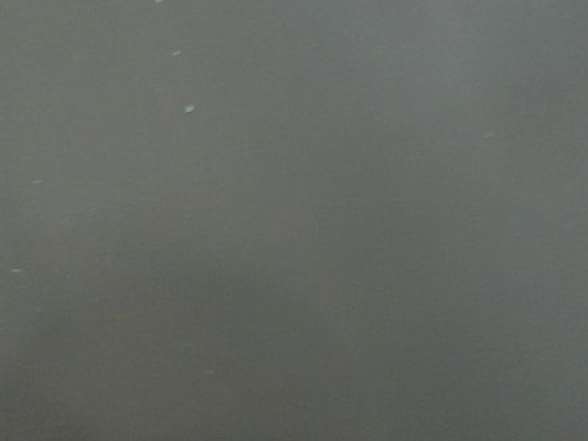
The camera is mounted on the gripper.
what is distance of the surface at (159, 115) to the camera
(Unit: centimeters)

32.0 centimetres

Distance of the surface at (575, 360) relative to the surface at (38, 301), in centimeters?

26.5 centimetres

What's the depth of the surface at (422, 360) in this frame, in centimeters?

30.2 centimetres

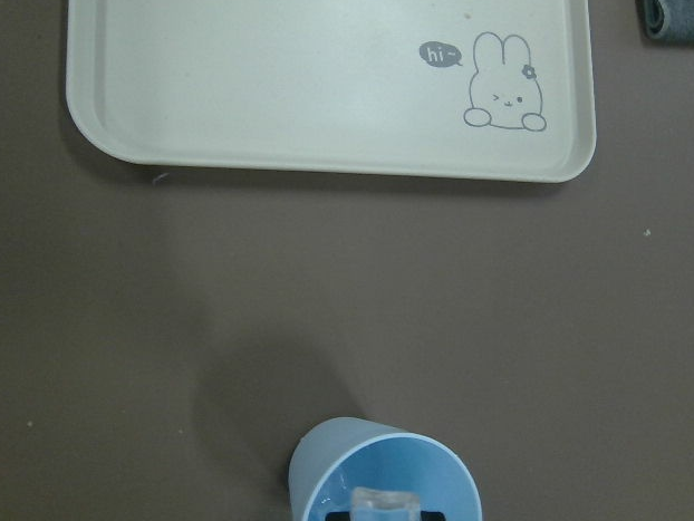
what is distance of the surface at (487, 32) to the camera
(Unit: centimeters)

33.0 centimetres

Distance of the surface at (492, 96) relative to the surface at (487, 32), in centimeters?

4.2 centimetres

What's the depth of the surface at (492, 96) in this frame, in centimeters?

32.7 centimetres

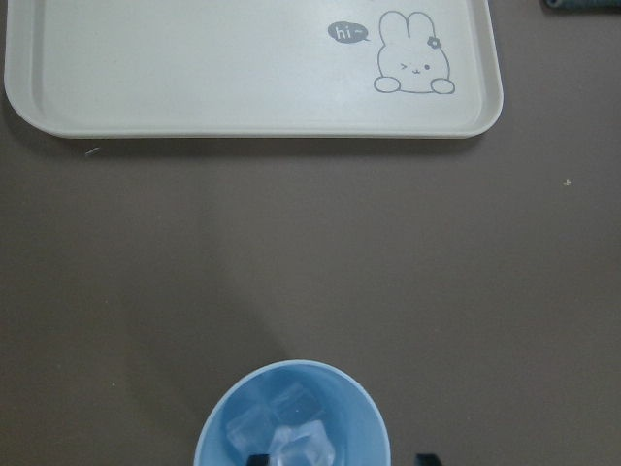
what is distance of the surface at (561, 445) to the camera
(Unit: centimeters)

28.4 centimetres

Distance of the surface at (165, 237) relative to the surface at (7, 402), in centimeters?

11.4 centimetres

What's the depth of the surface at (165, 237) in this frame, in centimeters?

25.8 centimetres

